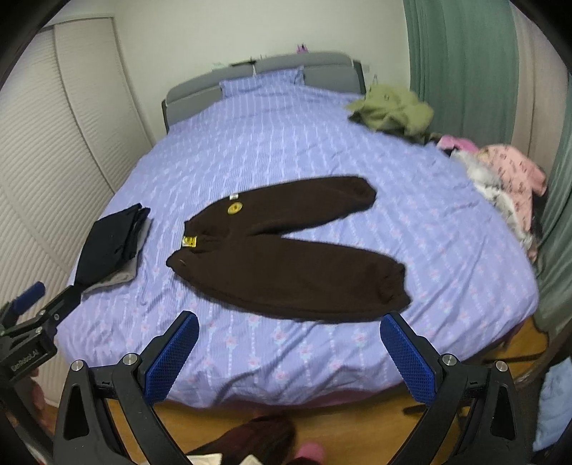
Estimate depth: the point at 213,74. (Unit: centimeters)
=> Looks like 146.6cm.
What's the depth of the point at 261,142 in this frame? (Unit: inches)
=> The camera is 34.8in from the point at 261,142.
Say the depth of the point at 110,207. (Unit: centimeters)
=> It's 83.6cm away.
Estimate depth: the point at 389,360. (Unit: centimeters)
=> About 33.9cm from the camera.
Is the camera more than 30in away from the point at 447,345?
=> No.
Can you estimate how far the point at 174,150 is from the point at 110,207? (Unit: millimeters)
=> It comes to 519mm.
